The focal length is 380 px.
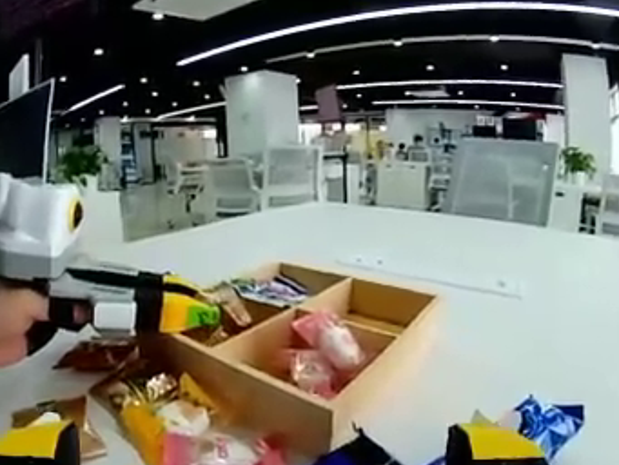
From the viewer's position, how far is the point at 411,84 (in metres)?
5.660

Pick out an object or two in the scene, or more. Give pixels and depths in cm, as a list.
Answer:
- pink wrapped candy [218, 464]: 17.4 cm

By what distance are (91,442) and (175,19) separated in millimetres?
4733

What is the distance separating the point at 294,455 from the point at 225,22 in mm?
4998

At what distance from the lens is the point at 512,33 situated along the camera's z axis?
395.1 centimetres

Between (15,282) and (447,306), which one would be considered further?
(447,306)

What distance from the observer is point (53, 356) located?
0.298m

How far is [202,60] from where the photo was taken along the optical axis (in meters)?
5.002

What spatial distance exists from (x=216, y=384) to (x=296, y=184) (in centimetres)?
280.3

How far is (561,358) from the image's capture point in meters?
0.298

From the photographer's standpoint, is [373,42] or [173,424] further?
[373,42]

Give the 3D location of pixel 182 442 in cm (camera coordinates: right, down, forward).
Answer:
(-7.3, 12.4, 19.2)

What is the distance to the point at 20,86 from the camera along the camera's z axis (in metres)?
2.624

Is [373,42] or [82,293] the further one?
[373,42]

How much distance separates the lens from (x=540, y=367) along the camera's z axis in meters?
0.289

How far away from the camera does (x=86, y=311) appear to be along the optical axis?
0.234 metres

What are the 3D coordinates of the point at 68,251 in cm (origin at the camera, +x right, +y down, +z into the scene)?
(-18.1, 1.2, 24.7)

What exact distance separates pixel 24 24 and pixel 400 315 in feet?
3.108
